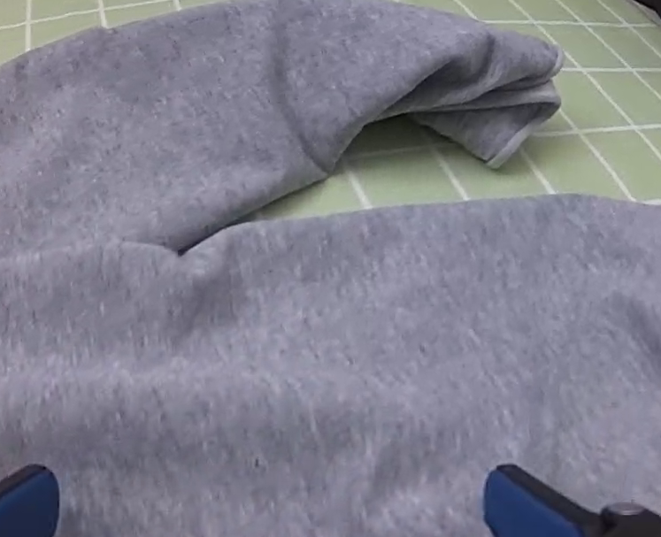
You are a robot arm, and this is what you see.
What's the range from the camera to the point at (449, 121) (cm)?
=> About 24.6 centimeters.
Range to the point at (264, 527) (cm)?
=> About 14.9 centimeters.
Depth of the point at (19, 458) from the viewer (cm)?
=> About 14.7 centimeters.
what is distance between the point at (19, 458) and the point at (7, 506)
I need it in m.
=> About 0.053 meters.
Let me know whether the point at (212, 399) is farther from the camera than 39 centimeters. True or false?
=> False.
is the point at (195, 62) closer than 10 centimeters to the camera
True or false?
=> False.
